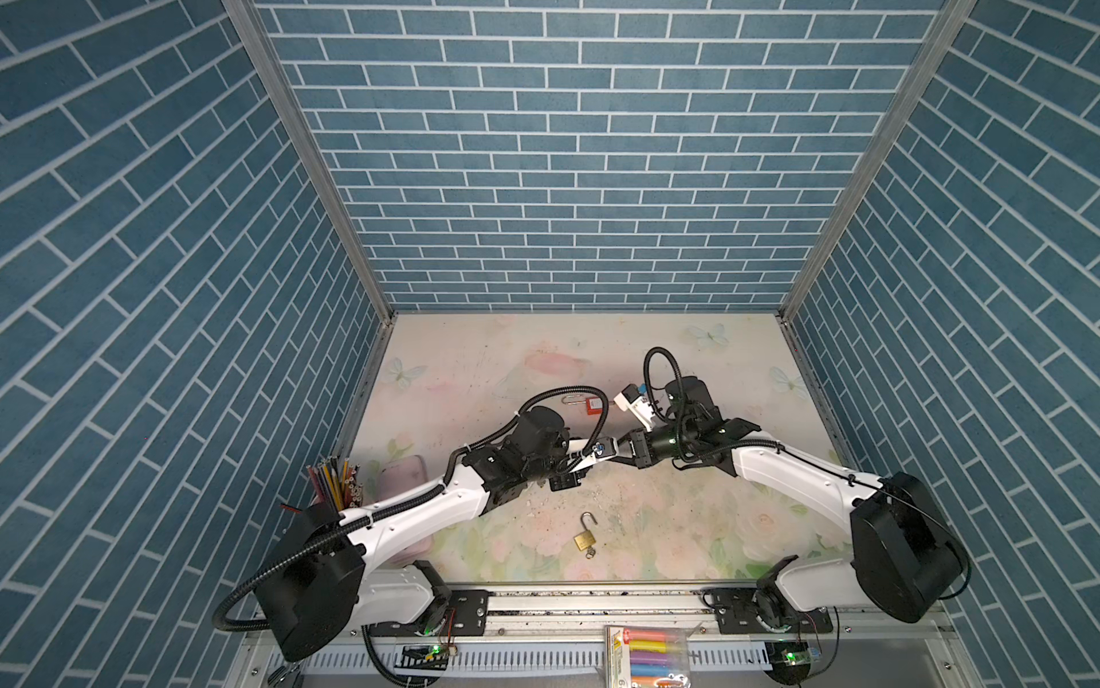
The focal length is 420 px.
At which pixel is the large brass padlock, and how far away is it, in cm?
(585, 540), 83.9 cm
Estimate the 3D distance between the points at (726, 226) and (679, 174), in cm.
19.8
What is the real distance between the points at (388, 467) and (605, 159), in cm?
81.6
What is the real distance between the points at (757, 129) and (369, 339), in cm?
109.9
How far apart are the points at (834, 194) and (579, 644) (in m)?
1.098
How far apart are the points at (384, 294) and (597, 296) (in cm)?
61.5
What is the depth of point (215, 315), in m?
0.658
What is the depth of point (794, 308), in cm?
124.7
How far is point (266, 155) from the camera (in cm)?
79.4
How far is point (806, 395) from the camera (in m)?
1.067
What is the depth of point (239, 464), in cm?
71.3
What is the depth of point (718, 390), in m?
1.072
